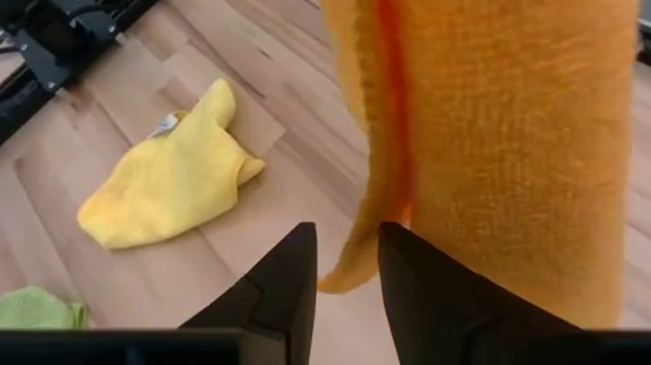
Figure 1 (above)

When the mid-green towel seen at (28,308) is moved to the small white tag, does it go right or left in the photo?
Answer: Right.
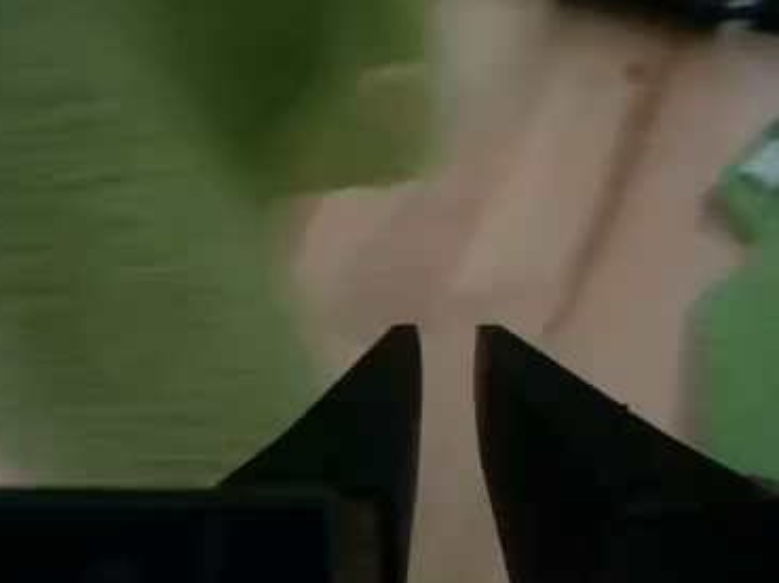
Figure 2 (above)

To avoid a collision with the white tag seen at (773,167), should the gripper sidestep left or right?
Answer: Left.
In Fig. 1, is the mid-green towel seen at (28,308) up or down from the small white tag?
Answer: Down.
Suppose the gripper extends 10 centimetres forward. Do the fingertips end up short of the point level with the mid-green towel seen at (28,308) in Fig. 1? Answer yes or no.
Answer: Yes.
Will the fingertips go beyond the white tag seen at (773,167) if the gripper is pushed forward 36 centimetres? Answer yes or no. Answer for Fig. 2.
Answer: Yes.
